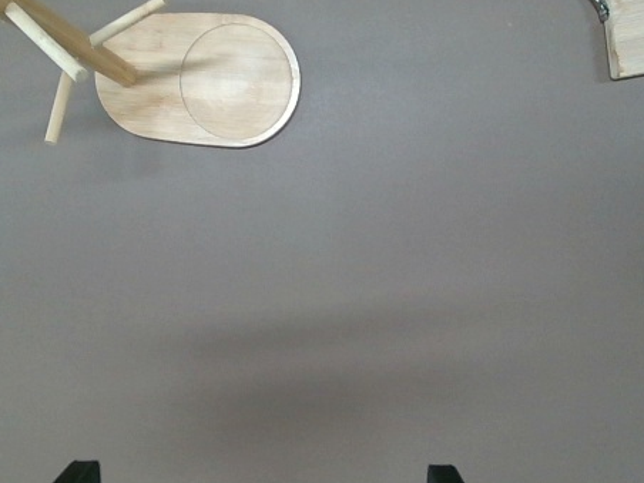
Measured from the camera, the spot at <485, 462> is 0.636 meters away.
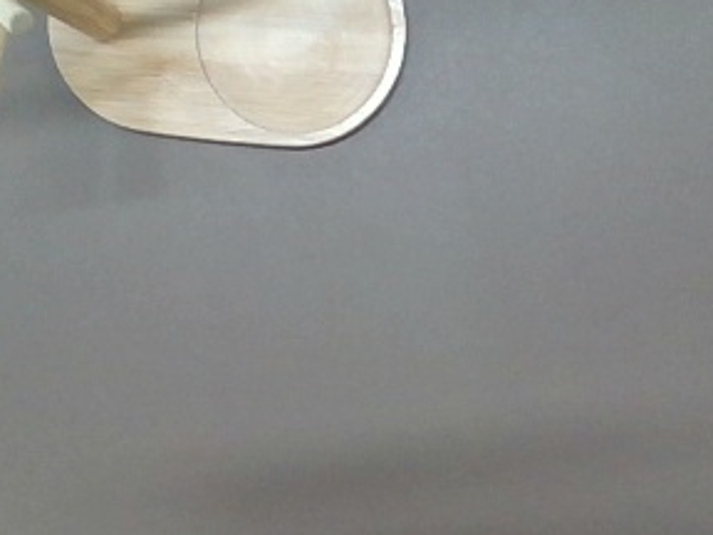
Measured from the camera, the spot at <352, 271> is 0.610 meters away.
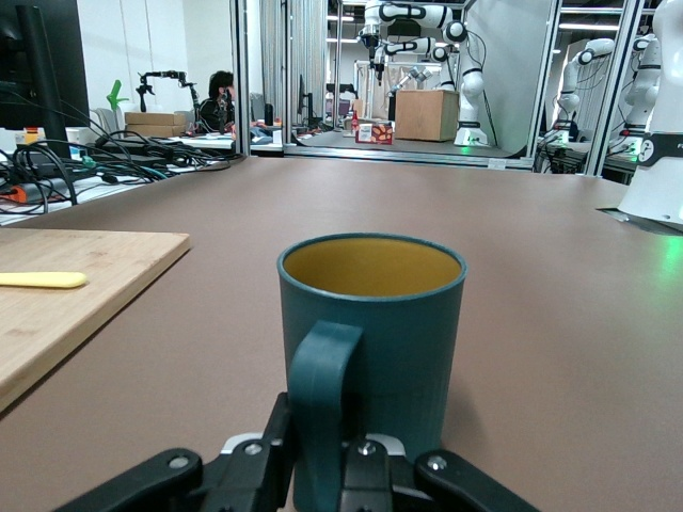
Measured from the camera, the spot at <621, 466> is 0.196 meters away.
